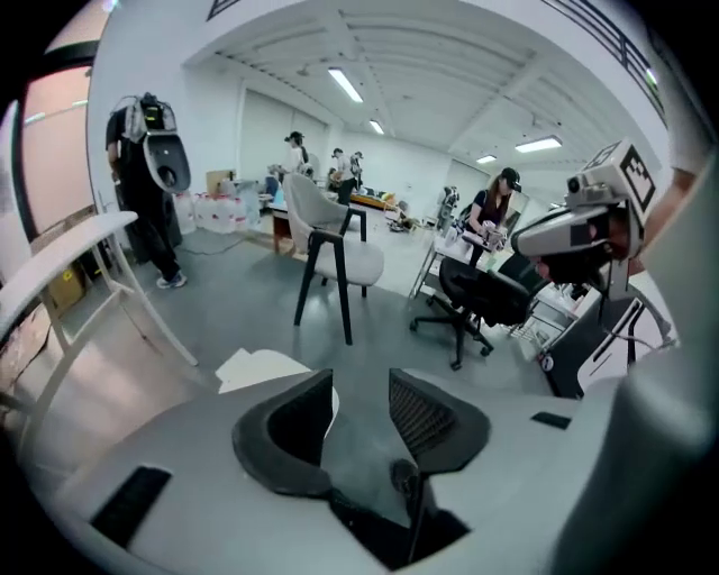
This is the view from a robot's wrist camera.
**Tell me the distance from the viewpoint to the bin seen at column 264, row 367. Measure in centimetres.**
around 39.0 centimetres

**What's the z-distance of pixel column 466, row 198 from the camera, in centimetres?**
around 482.1 centimetres

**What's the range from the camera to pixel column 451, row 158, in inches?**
around 169.5 inches

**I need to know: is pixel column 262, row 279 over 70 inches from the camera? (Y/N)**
N

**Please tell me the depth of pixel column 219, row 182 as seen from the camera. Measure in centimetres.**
around 204.3 centimetres

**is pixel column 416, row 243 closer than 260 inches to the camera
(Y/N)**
Y

